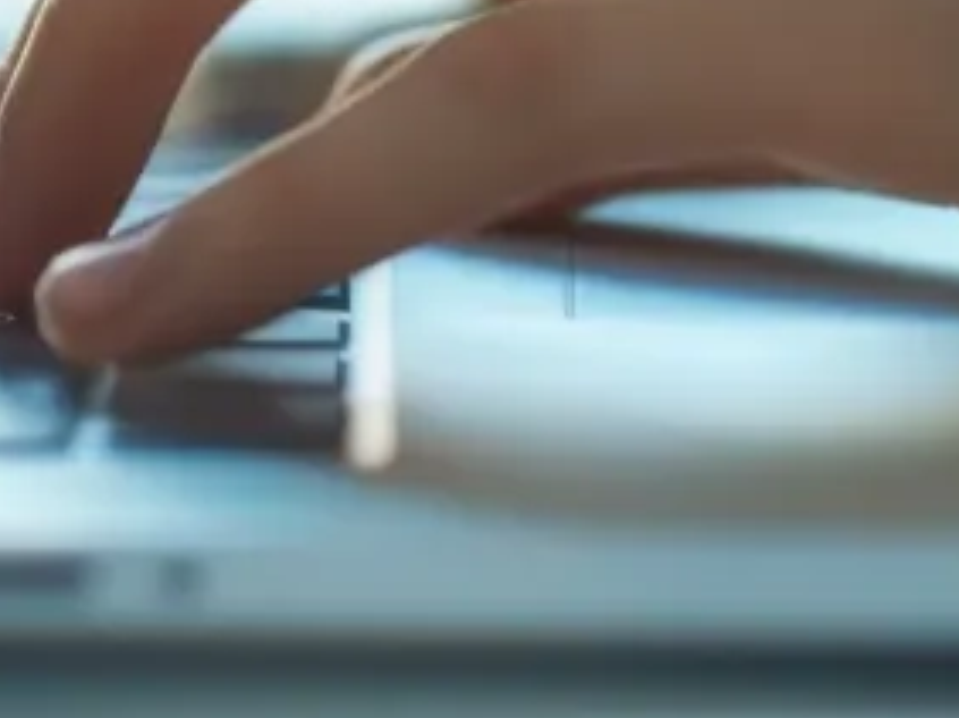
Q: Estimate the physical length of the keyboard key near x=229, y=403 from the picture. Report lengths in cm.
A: 2.5 centimetres
